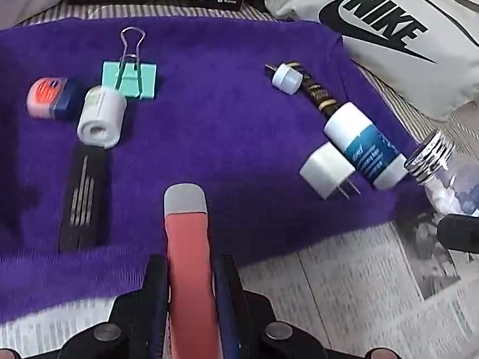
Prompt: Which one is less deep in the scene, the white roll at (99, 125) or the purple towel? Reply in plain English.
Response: Out of the white roll at (99, 125) and the purple towel, closest to the camera is the white roll.

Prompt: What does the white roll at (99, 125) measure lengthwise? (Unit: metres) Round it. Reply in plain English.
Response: A ruler laid along the white roll at (99, 125) would read about 0.04 meters.

